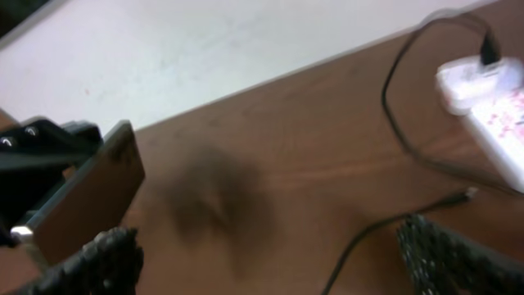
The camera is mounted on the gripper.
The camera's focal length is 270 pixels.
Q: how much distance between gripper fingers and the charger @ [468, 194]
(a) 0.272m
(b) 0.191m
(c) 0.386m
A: a
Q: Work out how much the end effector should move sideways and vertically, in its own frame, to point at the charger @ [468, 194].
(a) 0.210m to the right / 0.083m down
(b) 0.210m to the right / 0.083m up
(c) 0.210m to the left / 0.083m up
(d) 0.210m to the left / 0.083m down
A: a
